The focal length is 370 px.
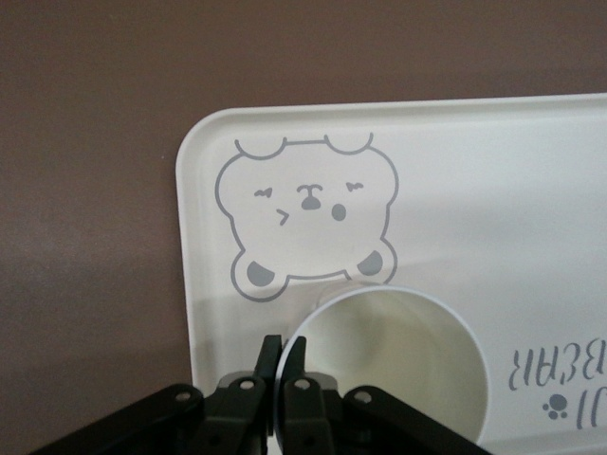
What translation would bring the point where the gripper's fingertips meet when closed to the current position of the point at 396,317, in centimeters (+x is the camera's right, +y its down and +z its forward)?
(6.0, -1.5, 3.7)

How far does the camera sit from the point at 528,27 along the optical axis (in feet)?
0.745

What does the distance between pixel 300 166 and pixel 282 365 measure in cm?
11.2

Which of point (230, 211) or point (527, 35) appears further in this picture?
point (527, 35)

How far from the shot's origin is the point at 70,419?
193mm

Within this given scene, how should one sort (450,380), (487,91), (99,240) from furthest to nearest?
(487,91) → (99,240) → (450,380)

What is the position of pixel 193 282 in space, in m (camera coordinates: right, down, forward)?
(-0.061, 0.028, 0.197)

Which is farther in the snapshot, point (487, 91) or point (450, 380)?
point (487, 91)

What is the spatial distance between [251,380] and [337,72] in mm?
173

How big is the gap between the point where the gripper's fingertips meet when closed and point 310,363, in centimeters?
4.2

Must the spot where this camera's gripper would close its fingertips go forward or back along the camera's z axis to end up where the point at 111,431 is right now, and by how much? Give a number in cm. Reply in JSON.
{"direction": "back", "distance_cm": 7.0}

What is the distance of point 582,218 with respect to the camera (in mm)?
226

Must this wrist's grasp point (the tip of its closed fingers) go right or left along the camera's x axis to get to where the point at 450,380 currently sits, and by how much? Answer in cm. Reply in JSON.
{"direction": "right", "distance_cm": 7.5}

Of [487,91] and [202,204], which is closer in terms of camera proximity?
[202,204]

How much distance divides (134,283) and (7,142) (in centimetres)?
10.1

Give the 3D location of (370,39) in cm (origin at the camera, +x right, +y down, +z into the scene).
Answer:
(3.8, -11.4, 21.6)

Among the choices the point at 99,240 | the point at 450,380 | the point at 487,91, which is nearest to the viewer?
the point at 450,380

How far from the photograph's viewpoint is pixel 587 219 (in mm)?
226

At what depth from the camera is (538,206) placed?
22.3cm

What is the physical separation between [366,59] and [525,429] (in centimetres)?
24.0

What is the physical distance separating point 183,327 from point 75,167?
10.5 cm

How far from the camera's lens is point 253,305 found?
7.96 inches

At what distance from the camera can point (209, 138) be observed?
19.9 cm

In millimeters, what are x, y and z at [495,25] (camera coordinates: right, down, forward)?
(117, -128, 225)

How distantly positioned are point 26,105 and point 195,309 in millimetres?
142

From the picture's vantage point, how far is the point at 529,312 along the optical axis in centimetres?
22.0

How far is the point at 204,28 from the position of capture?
207 mm
